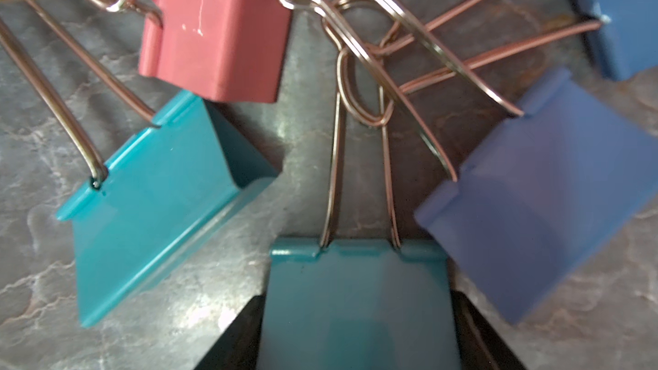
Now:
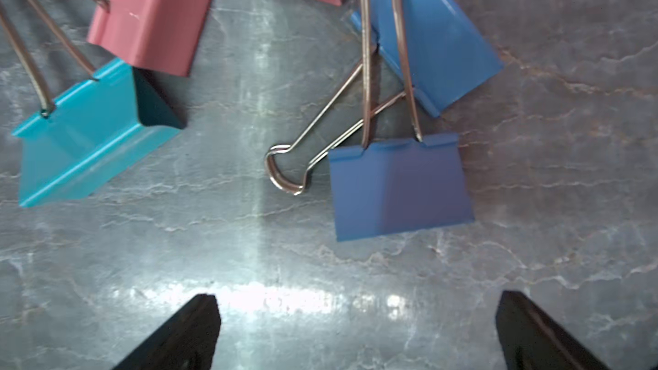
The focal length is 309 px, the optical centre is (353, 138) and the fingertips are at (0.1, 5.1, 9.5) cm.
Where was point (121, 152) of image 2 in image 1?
[209, 227]
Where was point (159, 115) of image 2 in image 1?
[250, 165]
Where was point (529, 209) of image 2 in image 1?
out of view
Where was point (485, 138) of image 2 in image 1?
out of view
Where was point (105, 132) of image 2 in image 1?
[185, 202]
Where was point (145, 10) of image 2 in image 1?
[224, 18]
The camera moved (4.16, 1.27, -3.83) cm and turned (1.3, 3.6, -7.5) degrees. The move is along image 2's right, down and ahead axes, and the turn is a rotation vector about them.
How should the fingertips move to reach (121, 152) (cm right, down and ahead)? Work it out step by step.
Same point in image 1: (209, 227)
Lens distortion: small
Without the rotation = (209, 227) rotated by (-1.3, -3.6, 7.5) degrees = (172, 216)
Disparity in y = 216 - 152 = 64 px
Pixels from centre = 216 - 138 = 78 px
Depth = (focal length × move down - pixels from centre × move ahead) / disparity = (309 × 1.27 - 78 × (-3.83)) / 64 = (392.43 - (-298.74)) / 64 = 691.17 / 64 = 10.8 cm
Right of the camera = (x - centre x) × depth / focal length = (121 - 353) × 10.8 / 309 = -8.1 cm
Down from the camera = (y - centre y) × depth / focal length = (152 - 138) × 10.8 / 309 = 0.5 cm
From the fingertips = (right, down, depth) - fingertips = (-8.1, 0.5, 10.8) - (0.1, 5.1, 9.5) = (-8.2, -4.6, 1.3) cm
Between the fingers? no
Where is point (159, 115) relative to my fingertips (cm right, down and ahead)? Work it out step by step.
Same point in image 1: (250, 165)
Lens distortion: small
Without the rotation = (250, 165) rotated by (-1.3, -3.6, 7.5) degrees = (225, 157)
Disparity in x = 225 - 159 = 66 px
Pixels from centre = 225 - 353 = -128 px
Depth = (focal length × move right - pixels from centre × move ahead) / disparity = (309 × 4.16 - (-128) × (-3.83)) / 66 = (1285.44 - 490.24) / 66 = 795.2 / 66 = 12.0 cm
Right of the camera = (x - centre x) × depth / focal length = (159 - 353) × 12.0 / 309 = -7.5 cm
Down from the camera = (y - centre y) × depth / focal length = (115 - 138) × 12.0 / 309 = -0.9 cm
From the fingertips = (right, down, depth) - fingertips = (-7.5, -0.9, 12.0) - (0.1, 5.1, 9.5) = (-7.6, -6.0, 2.5) cm
Between the fingers? no
